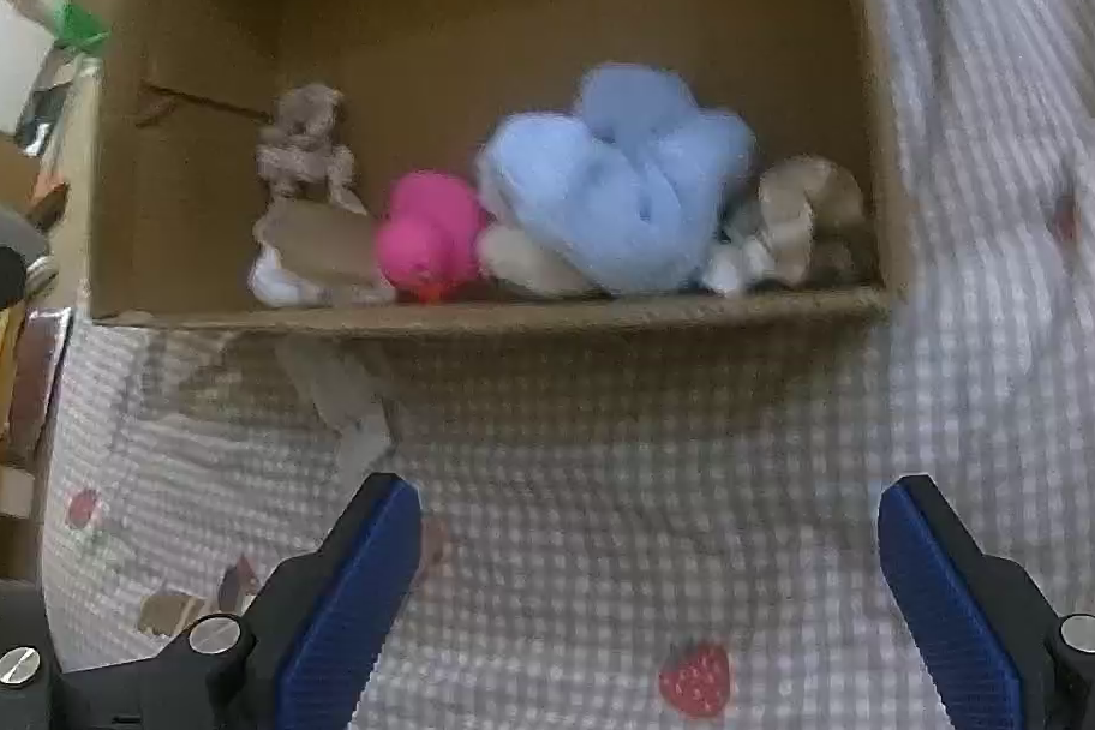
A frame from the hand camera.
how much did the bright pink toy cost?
Can't tell the price from a photo.
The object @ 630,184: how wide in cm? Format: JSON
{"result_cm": 6.6}
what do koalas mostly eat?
eucalyptus leaves
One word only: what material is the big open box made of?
Cardboard
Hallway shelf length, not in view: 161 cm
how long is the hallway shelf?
The hallway shelf is 161 cm long.
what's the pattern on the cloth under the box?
gray and white checks with strawberries
